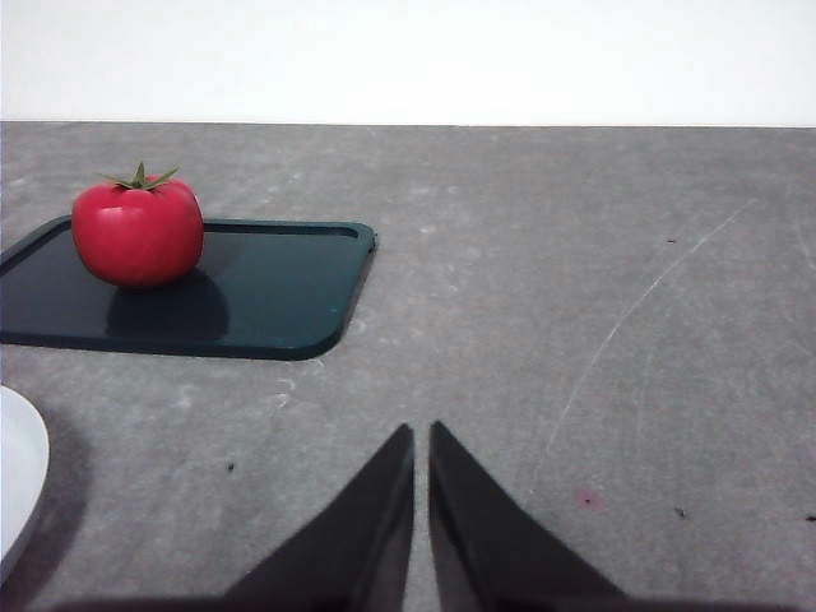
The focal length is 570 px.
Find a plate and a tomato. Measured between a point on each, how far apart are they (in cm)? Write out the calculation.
Plate: pixel (23, 434), depth ≈ 27.0 cm
Tomato: pixel (137, 230), depth ≈ 34.6 cm
Offset in the image plane ≈ 10.7 cm
Depth offset = 34.6 - 27.0 = 7.6 cm
Straight-line distance = √(offset in the image plane² + depth offset²) = √(10.7² + 7.6²) = 13.1 cm
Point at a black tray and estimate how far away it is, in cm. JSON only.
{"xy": [273, 287], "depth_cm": 38.4}
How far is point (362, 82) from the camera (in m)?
0.660
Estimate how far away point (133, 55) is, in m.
0.671
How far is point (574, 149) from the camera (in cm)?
59.9
